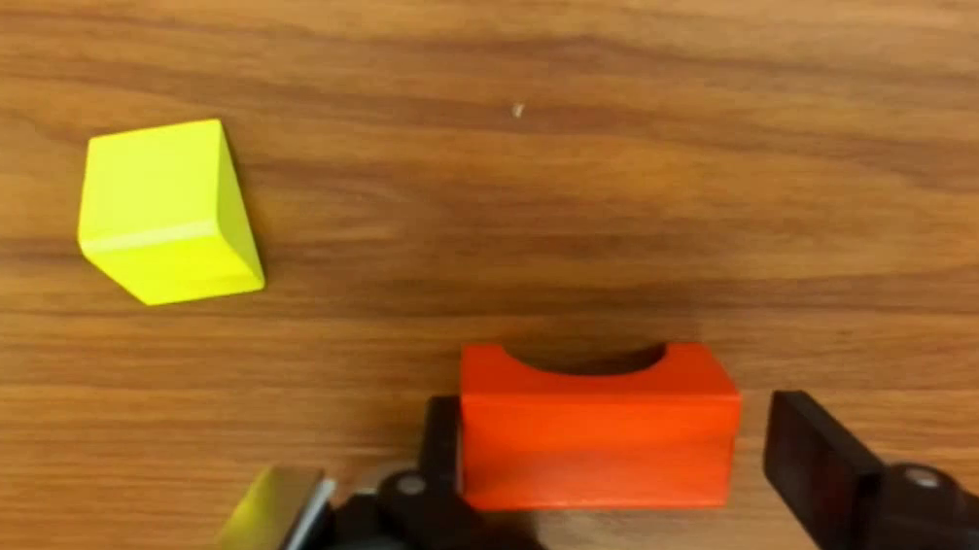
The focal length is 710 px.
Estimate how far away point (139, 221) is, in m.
0.145
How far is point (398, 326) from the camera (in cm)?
17.3
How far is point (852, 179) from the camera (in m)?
0.160
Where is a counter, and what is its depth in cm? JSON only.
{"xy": [754, 194], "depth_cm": 16.1}
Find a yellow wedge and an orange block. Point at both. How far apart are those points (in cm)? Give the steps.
Yellow wedge: pixel (156, 208), depth: about 14.6 cm
Orange block: pixel (598, 452), depth: about 15.4 cm
Offset across the image: about 10.5 cm
Depth offset = 15.4 - 14.6 = 0.8 cm
Straight-line distance = sqrt(offset across the image^2 + depth offset^2) = sqrt(10.5^2 + 0.8^2) = 10.5 cm
